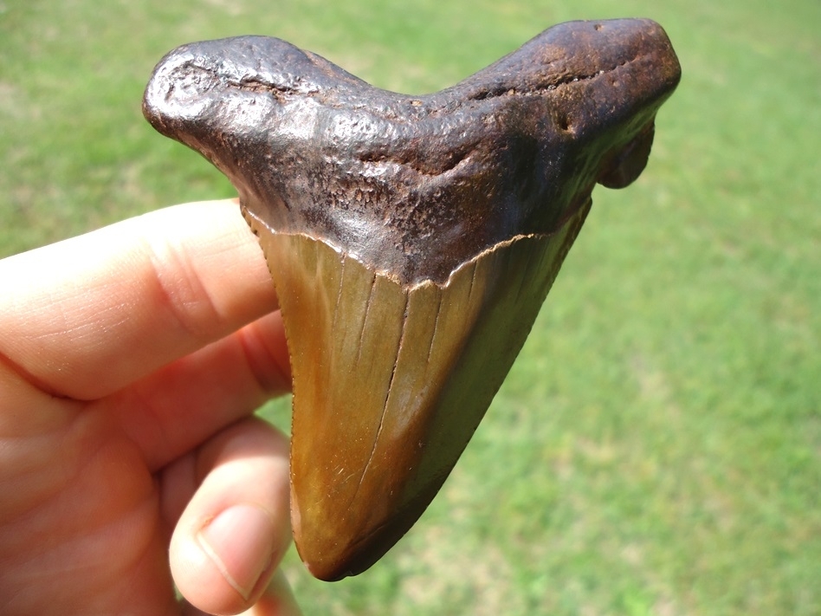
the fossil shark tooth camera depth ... 146 millimeters
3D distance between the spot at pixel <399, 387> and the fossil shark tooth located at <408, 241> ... 21 millimeters
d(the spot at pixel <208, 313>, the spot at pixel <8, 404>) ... 36 millimeters
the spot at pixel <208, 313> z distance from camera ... 186 millimeters
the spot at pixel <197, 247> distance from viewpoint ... 181 millimeters
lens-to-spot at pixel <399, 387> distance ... 149 millimeters
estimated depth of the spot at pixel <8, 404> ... 174 millimeters
